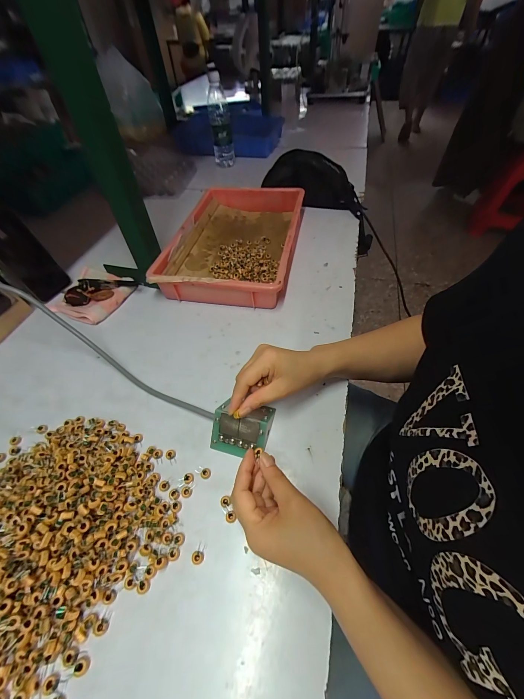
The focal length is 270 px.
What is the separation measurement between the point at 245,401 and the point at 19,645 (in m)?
0.291

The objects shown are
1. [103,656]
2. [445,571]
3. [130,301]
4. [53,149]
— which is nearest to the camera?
[445,571]

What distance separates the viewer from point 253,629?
0.809 feet

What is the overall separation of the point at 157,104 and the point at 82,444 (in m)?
1.433

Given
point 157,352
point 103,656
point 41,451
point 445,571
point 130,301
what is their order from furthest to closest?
point 130,301, point 157,352, point 41,451, point 103,656, point 445,571

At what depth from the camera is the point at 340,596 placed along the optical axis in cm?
21.0

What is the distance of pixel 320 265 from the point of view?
56.8 cm

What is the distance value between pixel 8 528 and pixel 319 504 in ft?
1.059

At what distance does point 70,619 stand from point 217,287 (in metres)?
0.430

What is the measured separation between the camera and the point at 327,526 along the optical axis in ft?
0.774

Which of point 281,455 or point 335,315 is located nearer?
point 281,455

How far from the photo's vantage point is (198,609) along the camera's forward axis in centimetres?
25.9

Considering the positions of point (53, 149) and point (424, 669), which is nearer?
point (424, 669)

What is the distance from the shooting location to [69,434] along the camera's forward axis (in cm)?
36.8

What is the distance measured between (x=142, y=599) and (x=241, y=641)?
0.102 m

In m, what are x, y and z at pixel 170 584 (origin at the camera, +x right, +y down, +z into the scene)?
(-0.091, 0.234, 0.270)

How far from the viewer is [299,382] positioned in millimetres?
323

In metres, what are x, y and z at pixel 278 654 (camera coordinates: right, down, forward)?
(0.014, 0.266, 0.236)

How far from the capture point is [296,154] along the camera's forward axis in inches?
25.31

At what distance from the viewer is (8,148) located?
30.02 inches

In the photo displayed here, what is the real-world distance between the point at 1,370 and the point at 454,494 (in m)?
0.617

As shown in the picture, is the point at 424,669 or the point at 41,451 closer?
the point at 424,669

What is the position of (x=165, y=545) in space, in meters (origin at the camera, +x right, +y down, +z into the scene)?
(-0.102, 0.206, 0.285)
